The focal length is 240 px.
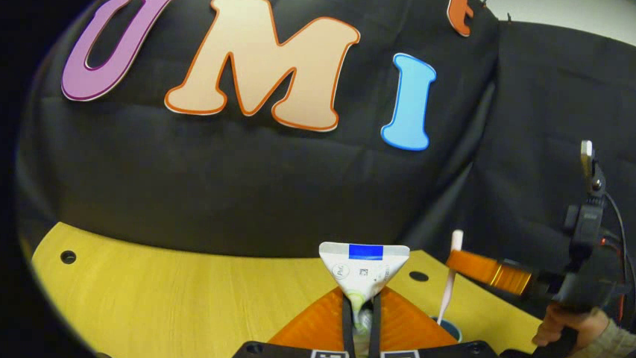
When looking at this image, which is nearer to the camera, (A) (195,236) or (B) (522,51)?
(A) (195,236)

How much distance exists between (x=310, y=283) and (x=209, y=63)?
1.675ft

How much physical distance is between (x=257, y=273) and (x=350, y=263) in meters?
0.38

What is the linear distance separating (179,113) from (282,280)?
0.40m

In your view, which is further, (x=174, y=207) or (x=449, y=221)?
(x=449, y=221)

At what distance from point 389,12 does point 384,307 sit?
0.68 meters

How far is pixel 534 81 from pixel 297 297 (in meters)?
1.06

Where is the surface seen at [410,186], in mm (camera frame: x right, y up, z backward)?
(242, -23, -592)

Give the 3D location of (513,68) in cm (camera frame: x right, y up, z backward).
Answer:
(73.0, 51.8, -60.5)

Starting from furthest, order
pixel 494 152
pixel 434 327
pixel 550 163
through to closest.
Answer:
pixel 494 152
pixel 550 163
pixel 434 327

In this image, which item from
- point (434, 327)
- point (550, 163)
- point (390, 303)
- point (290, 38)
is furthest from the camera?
point (550, 163)

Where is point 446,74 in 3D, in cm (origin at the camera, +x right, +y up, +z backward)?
(36.4, 36.4, -57.0)

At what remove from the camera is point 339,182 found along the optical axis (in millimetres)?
518

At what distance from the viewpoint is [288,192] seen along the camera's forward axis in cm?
48.3

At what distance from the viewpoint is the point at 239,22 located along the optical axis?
0.35 metres

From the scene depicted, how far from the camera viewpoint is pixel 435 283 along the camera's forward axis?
485 millimetres

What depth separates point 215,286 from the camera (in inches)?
14.09

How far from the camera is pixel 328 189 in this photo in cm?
51.2

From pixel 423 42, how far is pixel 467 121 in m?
0.33

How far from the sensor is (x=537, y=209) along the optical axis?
0.50 m

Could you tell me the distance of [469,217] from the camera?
711 mm

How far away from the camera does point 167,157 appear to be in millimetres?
373

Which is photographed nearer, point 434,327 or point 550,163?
point 434,327
